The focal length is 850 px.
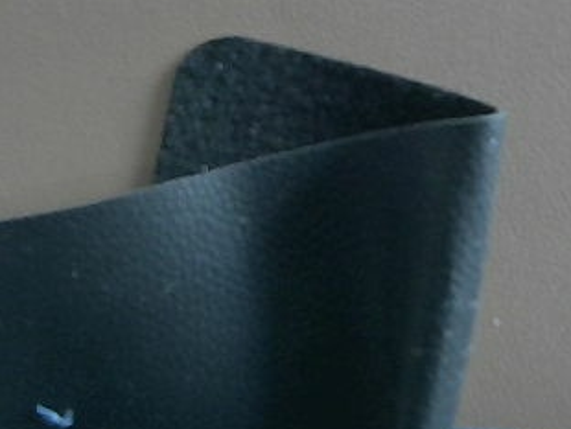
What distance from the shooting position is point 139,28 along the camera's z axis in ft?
0.495

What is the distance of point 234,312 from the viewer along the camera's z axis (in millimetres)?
153

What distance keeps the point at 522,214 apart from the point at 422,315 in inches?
0.97

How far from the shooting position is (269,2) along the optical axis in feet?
0.480

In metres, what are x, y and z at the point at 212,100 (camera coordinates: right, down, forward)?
(-0.013, -0.020, 0.150)

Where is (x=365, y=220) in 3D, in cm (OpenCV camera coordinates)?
(1.4, 0.1, 14.7)

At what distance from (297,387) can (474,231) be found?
1.64 inches

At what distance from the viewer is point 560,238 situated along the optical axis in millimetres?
147

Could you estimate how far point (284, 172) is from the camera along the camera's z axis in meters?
0.149

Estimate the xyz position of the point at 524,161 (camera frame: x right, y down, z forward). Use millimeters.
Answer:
(41, -9, 145)

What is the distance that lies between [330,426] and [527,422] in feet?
0.116

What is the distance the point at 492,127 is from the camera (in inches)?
5.63

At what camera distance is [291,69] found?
0.147 metres

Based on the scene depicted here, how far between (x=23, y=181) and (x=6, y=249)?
0.50 inches

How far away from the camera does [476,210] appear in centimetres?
14.5

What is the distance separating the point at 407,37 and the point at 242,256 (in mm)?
48

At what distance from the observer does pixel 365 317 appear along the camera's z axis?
149 mm
